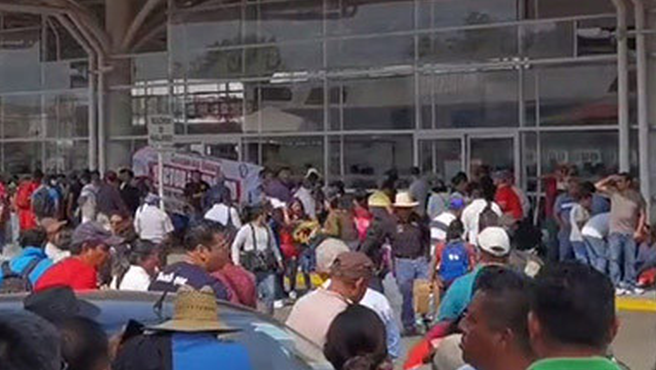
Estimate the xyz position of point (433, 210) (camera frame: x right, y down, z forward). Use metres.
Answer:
(1.51, 0.37, 21.49)

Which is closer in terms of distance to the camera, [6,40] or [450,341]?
[450,341]

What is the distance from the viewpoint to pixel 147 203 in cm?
2040

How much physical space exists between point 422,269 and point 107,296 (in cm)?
878

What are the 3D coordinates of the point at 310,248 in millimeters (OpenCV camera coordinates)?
(-225, 834, 19601)

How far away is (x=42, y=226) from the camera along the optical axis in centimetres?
1269

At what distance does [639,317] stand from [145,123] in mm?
19931

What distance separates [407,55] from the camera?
2765 centimetres

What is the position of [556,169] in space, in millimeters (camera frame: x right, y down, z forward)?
(3873, -262, 25158)

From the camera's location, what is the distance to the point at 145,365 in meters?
5.76

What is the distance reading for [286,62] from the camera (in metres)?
29.8

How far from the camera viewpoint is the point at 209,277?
922cm

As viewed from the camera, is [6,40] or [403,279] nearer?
[403,279]

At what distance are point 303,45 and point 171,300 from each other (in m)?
21.9

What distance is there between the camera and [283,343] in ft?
25.8

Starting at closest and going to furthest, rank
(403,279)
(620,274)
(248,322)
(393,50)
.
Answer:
(248,322)
(403,279)
(620,274)
(393,50)

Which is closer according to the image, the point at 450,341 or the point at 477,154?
the point at 450,341

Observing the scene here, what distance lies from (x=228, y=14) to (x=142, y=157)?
626 centimetres

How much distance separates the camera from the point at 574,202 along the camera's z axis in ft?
69.5

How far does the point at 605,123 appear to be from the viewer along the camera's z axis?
24270 millimetres

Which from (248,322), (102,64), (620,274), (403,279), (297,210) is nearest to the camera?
(248,322)

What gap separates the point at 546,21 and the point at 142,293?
17861 mm

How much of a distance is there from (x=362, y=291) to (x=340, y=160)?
69.2 feet
